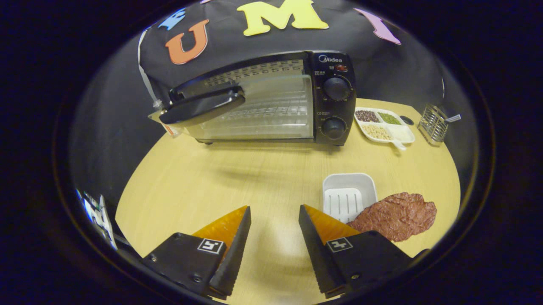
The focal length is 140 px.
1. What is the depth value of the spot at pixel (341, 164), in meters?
0.229 m.
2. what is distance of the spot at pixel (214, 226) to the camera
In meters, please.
0.091 m.
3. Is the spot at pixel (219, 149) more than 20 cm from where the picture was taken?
Yes.
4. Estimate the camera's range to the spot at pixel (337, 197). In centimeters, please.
18.4 cm.
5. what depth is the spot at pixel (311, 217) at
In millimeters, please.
112 mm.
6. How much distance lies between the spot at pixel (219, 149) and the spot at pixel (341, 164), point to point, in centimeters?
28.1 cm.
